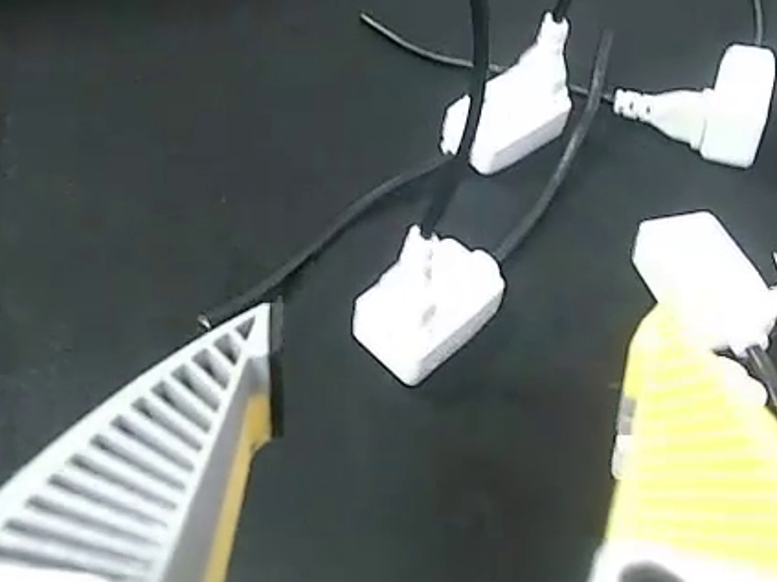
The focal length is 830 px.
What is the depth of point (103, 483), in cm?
8.9
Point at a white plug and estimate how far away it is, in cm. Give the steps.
Pixel: (439, 294)
Edges: (382, 362), (468, 250)
Apparent size = sqrt((468 - 382)^2 + (362 - 250)^2) = 141 px
Physical size: about 4.9 cm
Depth = focal length * physical size / apparent size = 830 * 4.9 / 141 = 28.8 cm
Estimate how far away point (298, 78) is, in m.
0.362
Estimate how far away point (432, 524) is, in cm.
24.5
